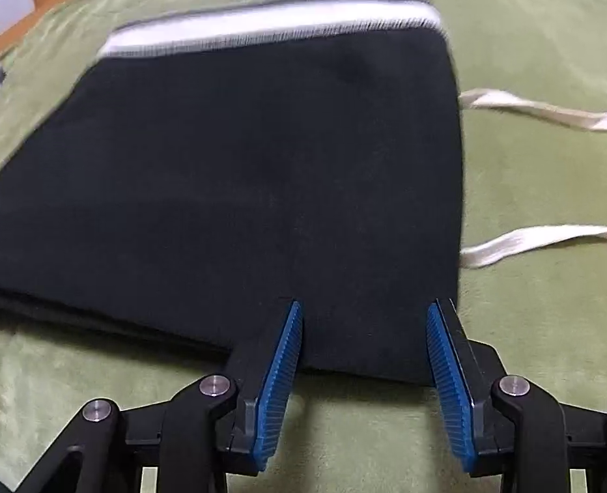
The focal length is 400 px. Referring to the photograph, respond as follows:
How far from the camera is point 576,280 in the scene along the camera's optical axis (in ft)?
0.50

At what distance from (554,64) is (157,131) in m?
0.31

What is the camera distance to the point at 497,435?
66mm

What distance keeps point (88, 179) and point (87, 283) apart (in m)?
0.07

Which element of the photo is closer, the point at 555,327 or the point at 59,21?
the point at 555,327

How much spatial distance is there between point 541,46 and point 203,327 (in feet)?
1.19

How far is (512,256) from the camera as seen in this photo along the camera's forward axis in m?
0.17

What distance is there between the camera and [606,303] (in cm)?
14.2

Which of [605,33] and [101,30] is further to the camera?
[101,30]

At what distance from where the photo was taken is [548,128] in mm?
216

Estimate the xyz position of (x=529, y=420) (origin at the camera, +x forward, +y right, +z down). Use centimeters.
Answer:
(6.3, 4.2, 3.5)

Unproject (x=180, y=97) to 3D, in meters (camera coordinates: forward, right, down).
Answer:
(0.224, -0.077, -0.088)

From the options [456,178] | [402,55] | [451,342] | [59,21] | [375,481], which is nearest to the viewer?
[451,342]

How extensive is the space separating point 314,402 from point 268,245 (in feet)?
0.21

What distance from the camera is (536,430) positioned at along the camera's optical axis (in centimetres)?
6.0

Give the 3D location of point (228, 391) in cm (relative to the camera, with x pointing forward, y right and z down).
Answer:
(8.1, -1.7, 3.1)

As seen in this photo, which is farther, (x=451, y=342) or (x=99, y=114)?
(x=99, y=114)

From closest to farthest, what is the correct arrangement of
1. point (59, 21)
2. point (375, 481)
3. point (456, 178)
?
point (375, 481), point (456, 178), point (59, 21)

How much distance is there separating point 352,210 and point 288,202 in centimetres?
2.7

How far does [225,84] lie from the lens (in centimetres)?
21.7

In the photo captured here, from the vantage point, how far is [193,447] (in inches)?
2.57

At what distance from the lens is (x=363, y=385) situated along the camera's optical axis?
148 millimetres

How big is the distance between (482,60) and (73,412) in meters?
0.37
